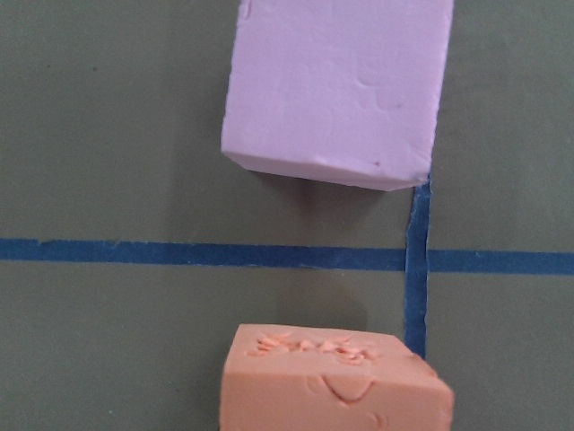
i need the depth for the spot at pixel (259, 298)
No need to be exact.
The range from the camera to the spot at pixel (259, 298) is 183 millimetres.
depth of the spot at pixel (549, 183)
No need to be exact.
The spot at pixel (549, 183) sits 179 millimetres from the camera.
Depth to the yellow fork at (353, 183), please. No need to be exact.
I can't tell, because I don't see any yellow fork.
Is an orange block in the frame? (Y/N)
Y
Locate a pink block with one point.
(336, 86)
